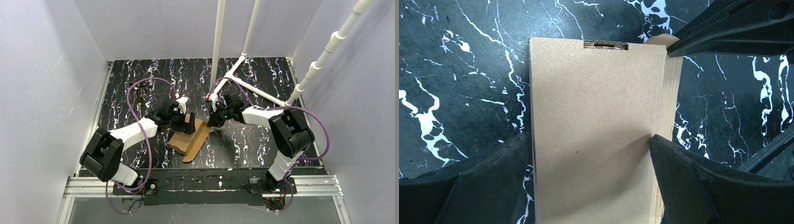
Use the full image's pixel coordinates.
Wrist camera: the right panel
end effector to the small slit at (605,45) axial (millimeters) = 36
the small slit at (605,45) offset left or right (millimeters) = right by 11
